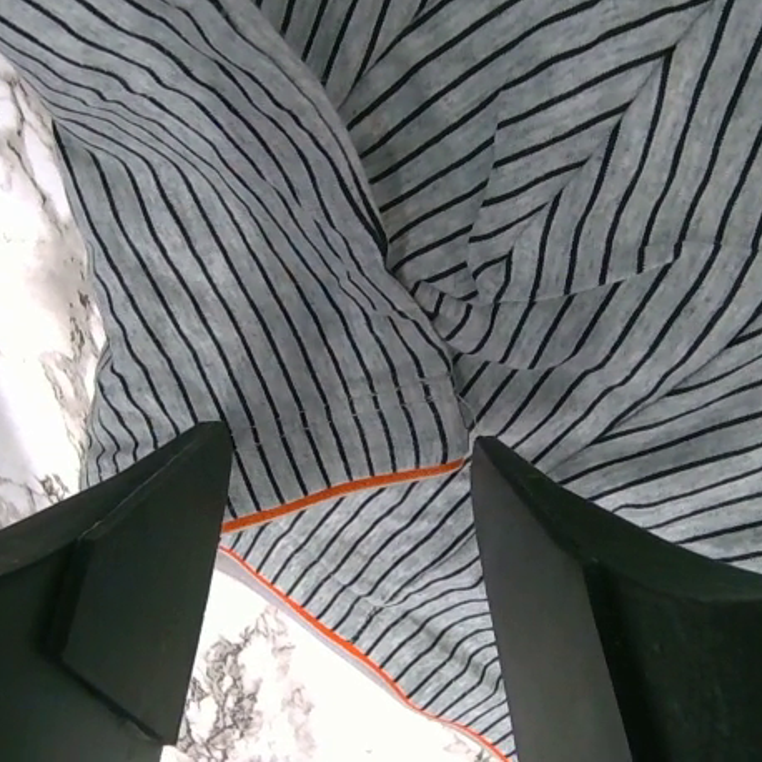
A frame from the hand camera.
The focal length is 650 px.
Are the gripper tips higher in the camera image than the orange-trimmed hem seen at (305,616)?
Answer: Yes.
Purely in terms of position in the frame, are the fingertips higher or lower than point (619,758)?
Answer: Higher.
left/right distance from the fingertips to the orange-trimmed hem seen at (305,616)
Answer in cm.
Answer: Left: 1.4 centimeters.
